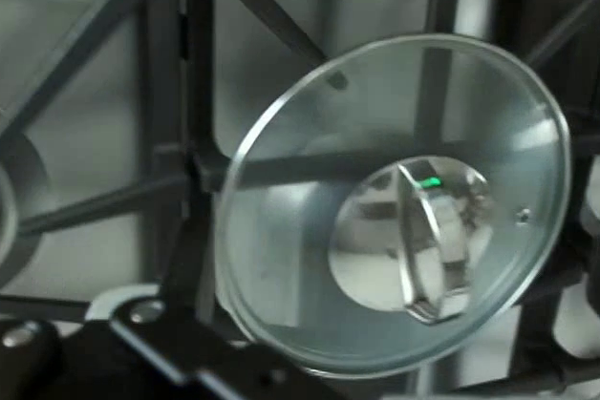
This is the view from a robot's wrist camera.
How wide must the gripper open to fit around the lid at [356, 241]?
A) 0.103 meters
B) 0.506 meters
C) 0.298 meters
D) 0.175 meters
D)
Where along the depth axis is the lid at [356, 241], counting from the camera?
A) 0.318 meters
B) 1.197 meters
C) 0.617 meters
A)
